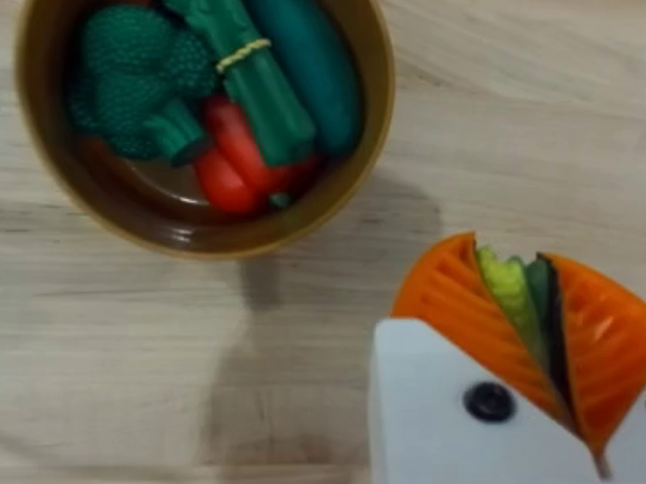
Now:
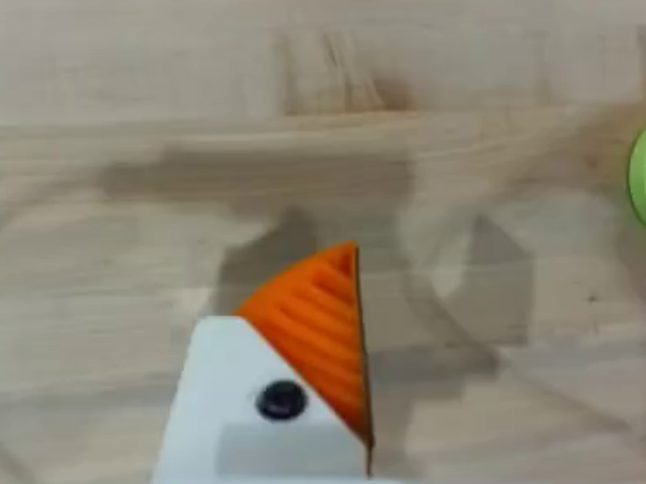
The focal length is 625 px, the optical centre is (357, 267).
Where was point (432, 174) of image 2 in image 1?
out of view
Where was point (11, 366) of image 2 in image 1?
out of view
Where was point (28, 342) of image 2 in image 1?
out of view
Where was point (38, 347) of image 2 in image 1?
out of view
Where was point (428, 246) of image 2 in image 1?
out of view
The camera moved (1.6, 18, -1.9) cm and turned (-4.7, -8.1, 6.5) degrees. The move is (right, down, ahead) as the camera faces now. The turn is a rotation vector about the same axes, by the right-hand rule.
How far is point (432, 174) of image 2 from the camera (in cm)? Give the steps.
Match in image 1: out of view, so can't triangulate
Depth by eye ≈ 40.2 cm
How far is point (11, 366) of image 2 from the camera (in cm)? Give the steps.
Match in image 1: out of view, so can't triangulate
Depth by eye ≈ 36.7 cm
